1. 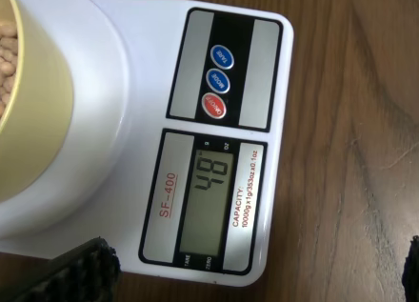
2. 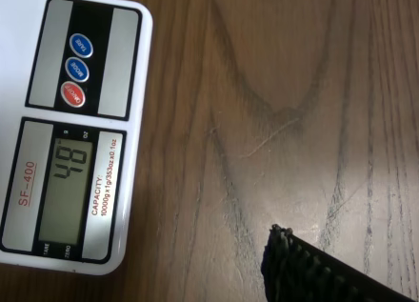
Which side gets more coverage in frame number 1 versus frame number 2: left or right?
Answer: left
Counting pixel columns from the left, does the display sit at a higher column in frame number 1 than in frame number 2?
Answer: yes
